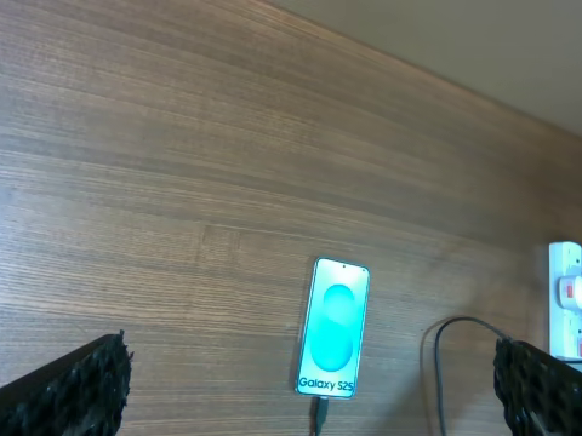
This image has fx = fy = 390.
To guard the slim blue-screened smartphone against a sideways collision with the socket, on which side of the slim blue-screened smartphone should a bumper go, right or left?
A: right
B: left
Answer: A
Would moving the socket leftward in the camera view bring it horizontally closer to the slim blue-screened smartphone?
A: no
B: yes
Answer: B
